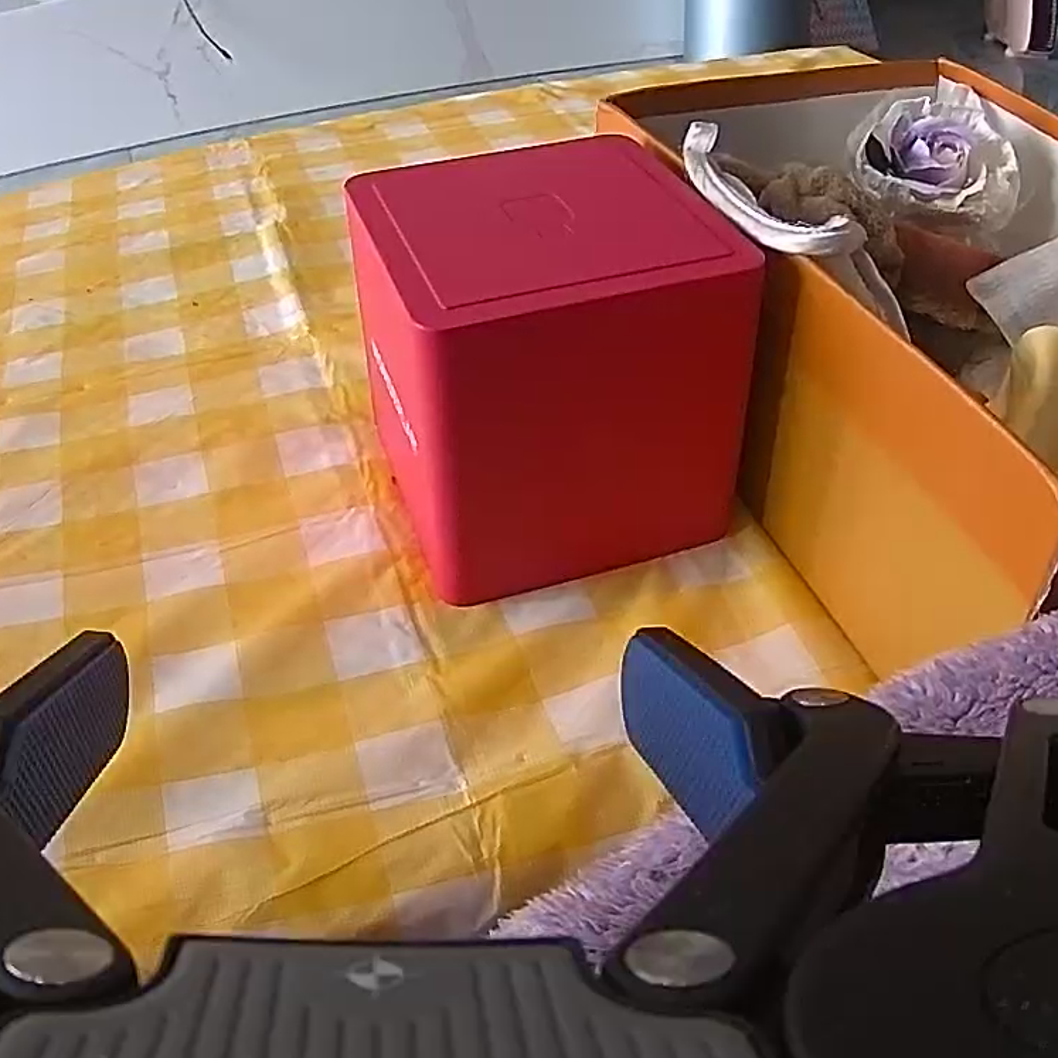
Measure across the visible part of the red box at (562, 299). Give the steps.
Physical span ≈ 16.0 cm
Edge pixels: (538, 148), (605, 569)
Span in the image = √((605 - 538)² + (569 - 148)²) = 426 px
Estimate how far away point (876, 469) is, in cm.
30.7
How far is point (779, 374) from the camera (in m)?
0.351
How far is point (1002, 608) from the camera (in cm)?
25.4
